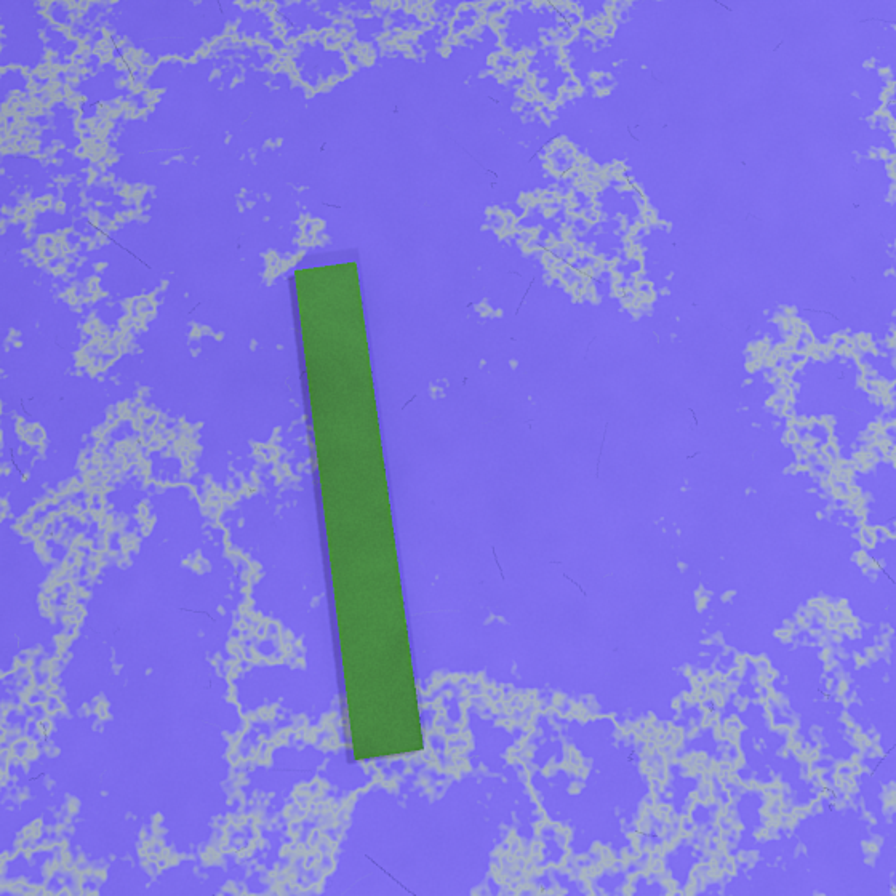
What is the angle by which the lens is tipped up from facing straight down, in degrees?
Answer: 13
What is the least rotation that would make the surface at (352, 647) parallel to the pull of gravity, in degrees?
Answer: 90
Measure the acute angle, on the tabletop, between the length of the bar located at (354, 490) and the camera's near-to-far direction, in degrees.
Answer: 8
